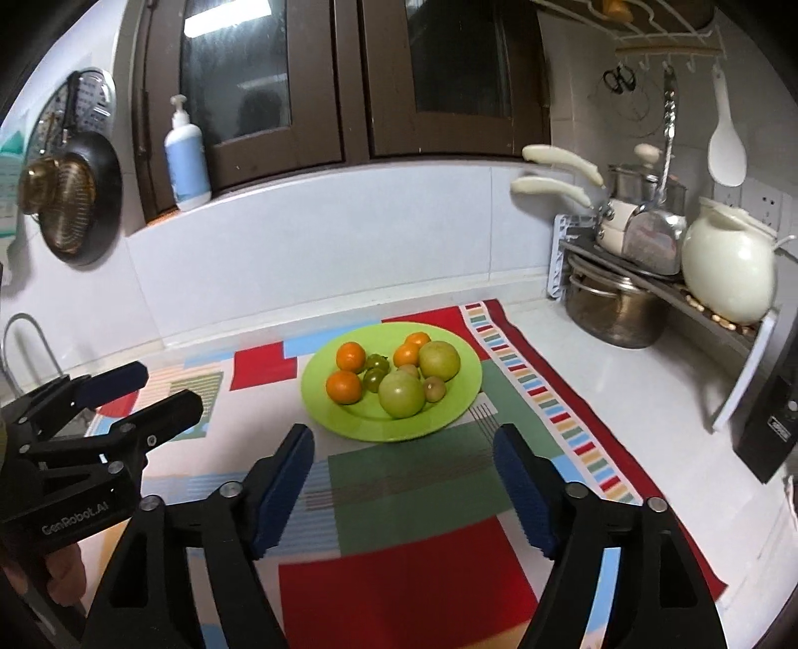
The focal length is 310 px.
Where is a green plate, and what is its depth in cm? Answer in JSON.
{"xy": [364, 422], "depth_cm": 31.3}
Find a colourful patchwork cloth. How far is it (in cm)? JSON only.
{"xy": [403, 546], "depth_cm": 20.8}
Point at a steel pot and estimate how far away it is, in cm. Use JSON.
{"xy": [616, 312], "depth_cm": 37.8}
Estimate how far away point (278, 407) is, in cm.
35.4
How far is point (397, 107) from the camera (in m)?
0.385
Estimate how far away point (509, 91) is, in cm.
40.0
